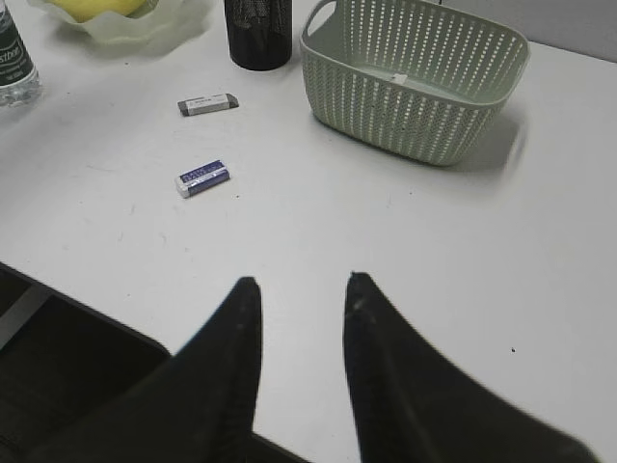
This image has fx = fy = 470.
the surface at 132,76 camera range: 0.553m
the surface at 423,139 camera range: 0.445m
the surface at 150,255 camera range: 0.402m
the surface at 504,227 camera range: 0.431m
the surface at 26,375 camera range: 1.047m
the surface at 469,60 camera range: 0.514m
